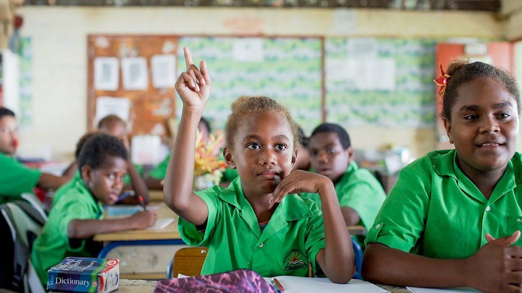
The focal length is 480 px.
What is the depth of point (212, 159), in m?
2.785
